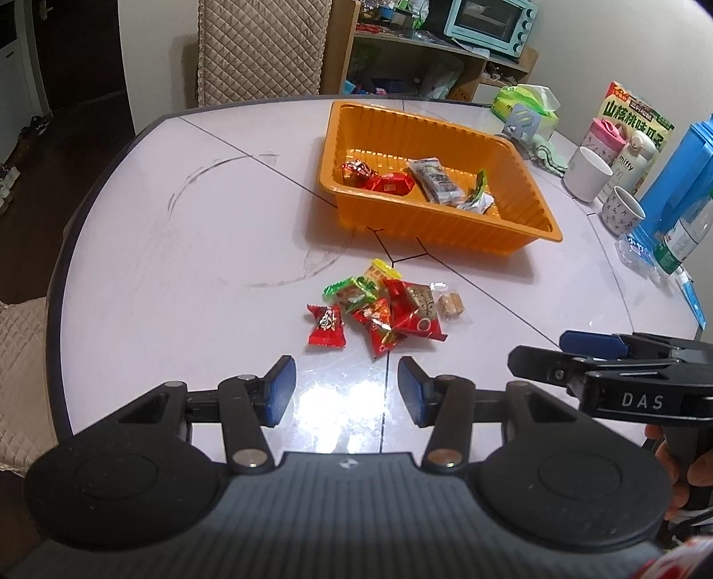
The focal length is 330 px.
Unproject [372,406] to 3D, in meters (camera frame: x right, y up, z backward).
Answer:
(0.019, -0.100, -0.250)

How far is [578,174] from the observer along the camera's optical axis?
1.632 feet

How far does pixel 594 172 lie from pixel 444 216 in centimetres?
41.0

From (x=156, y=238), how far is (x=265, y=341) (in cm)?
17.0

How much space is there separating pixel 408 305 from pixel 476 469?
0.737 ft

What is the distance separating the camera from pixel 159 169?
0.372 meters

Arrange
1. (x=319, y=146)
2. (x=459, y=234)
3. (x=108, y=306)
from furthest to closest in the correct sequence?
(x=319, y=146), (x=459, y=234), (x=108, y=306)

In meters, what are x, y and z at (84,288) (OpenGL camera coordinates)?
(-0.267, -0.008, -0.257)

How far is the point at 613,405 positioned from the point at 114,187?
517 mm

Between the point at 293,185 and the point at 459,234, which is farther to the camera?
the point at 293,185

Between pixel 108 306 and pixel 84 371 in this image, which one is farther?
pixel 108 306

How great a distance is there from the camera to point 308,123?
0.487m

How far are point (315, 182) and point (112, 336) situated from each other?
0.289 meters

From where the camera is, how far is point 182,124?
0.444 metres

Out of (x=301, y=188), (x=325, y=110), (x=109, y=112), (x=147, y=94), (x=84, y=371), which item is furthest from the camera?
(x=109, y=112)

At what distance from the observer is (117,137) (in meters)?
1.609

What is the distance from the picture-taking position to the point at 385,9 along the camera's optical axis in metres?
0.925

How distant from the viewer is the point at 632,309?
1.239 feet

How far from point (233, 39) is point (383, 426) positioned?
3.698ft

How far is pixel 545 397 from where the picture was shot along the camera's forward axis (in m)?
0.079

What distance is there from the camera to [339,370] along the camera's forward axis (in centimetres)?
26.4

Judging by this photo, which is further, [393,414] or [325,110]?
[325,110]

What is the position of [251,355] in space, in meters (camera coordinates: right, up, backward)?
(-0.079, -0.061, -0.257)
